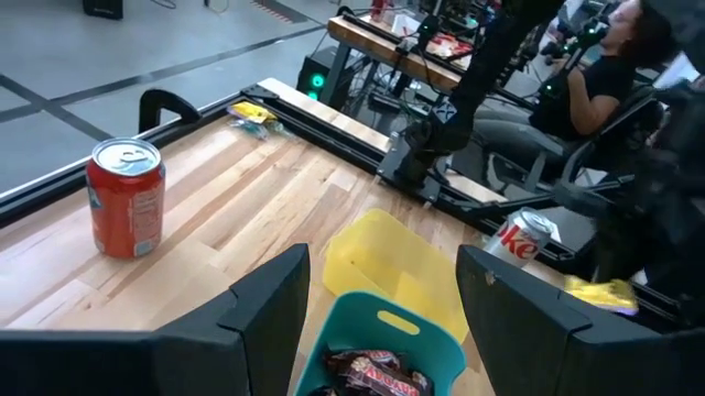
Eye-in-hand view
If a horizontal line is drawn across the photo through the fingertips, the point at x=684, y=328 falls below it.
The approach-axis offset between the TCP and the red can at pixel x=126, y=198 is 213 millimetres.
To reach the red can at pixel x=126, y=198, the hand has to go left.
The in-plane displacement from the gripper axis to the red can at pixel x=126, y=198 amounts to 224 millimetres left and 55 millimetres down.
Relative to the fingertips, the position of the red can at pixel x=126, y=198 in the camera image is higher.
